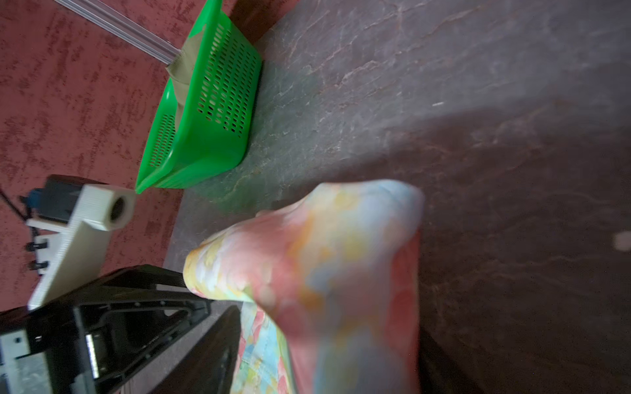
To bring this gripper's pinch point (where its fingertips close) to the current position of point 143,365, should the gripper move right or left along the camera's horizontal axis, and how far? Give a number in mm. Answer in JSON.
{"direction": "left", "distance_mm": 117}

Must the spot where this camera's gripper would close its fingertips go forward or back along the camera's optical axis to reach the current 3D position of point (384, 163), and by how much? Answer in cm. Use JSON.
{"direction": "forward", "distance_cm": 6.6}

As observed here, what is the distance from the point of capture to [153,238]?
58.0 cm

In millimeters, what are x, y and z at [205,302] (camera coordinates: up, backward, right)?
(-81, -172, -82)

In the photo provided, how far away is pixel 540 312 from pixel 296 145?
0.214 m

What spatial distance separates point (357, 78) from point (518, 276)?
0.576 feet

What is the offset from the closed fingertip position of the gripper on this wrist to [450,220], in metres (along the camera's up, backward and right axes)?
(0.036, -0.027, 0.077)

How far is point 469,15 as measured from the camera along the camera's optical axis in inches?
5.52

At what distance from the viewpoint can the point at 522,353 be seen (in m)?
0.091

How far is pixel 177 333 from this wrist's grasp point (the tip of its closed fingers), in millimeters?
132

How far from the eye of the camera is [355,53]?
8.31 inches

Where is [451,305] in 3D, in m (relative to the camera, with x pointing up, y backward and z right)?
(-0.054, -0.112, 0.070)

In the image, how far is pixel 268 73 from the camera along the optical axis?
1.150 feet

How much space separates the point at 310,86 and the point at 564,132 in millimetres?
213

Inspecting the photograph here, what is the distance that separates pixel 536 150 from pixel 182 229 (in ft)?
1.836

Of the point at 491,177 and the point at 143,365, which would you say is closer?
the point at 491,177

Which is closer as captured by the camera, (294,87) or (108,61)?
(294,87)

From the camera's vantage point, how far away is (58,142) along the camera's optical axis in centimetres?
46.3

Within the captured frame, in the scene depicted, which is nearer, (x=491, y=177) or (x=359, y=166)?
(x=491, y=177)

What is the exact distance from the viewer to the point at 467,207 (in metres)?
0.117

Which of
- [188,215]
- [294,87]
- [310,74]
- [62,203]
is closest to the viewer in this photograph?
[62,203]

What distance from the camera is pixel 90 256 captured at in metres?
0.170

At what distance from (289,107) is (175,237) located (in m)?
0.432

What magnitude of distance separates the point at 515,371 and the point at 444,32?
0.179 metres

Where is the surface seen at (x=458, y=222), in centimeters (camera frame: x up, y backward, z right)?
(-1.6, -11.8, 7.8)

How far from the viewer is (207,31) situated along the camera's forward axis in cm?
27.2

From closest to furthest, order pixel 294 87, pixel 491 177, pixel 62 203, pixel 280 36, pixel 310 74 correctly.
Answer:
1. pixel 491 177
2. pixel 62 203
3. pixel 310 74
4. pixel 294 87
5. pixel 280 36
